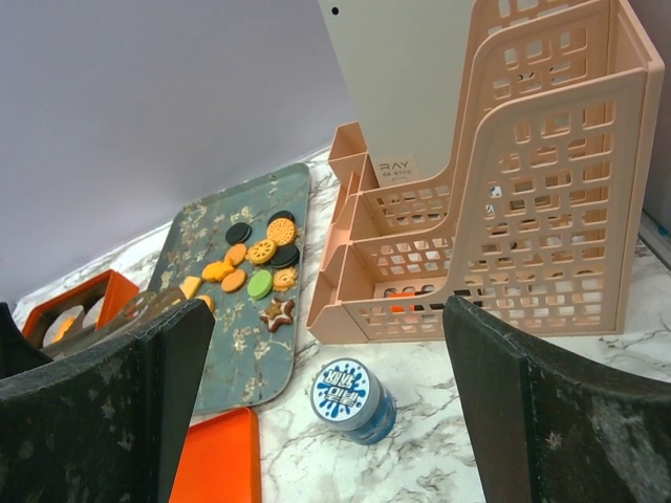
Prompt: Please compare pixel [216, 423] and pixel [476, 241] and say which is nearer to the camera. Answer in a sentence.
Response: For pixel [216, 423] versus pixel [476, 241], closer to the camera is pixel [476, 241].

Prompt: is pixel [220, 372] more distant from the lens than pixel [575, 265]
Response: Yes

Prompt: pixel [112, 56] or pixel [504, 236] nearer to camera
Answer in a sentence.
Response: In the comparison between pixel [112, 56] and pixel [504, 236], the closer to the camera is pixel [504, 236].

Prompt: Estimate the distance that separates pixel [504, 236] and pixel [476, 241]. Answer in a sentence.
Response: A straight line from pixel [504, 236] to pixel [476, 241] would be 2 centimeters long.

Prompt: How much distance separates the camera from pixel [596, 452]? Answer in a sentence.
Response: The distance from the camera to pixel [596, 452] is 6 centimeters.

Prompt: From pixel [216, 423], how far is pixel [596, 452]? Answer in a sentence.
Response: The real-world distance between pixel [216, 423] and pixel [596, 452] is approximately 51 centimeters.

